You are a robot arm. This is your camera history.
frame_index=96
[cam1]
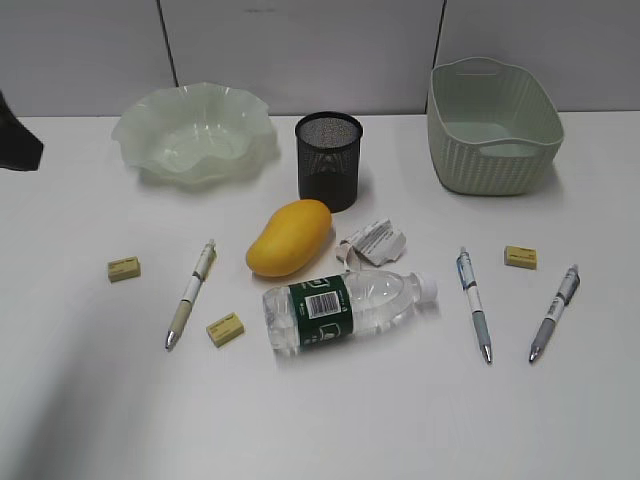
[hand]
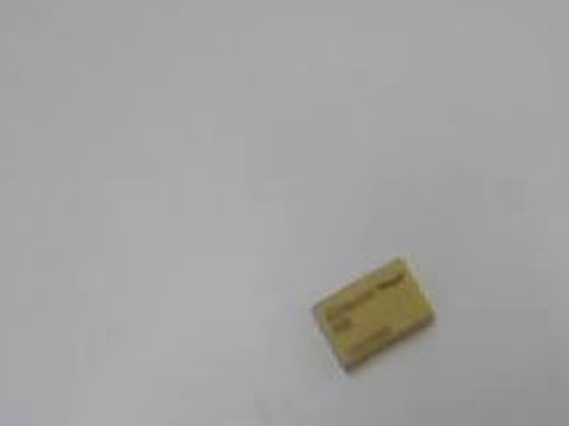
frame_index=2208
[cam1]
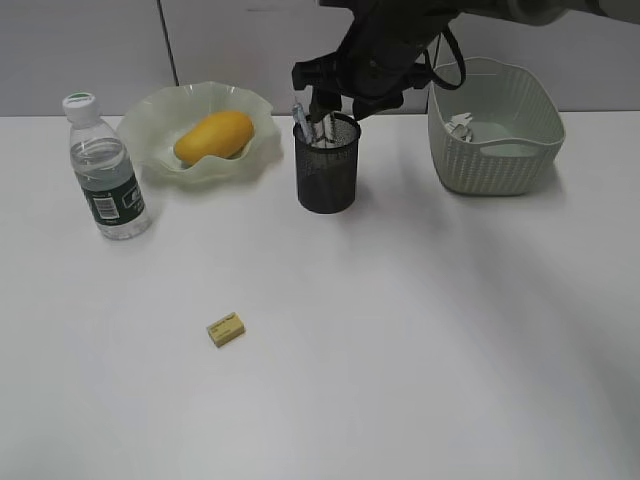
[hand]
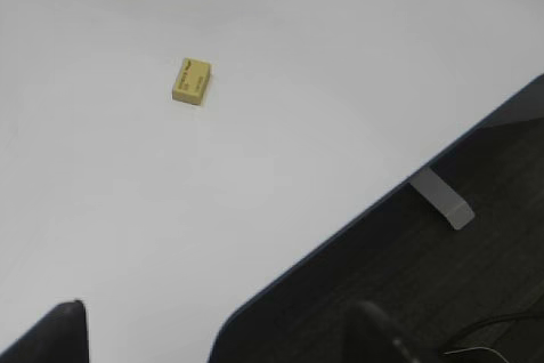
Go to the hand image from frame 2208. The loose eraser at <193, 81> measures 0.02 m across.
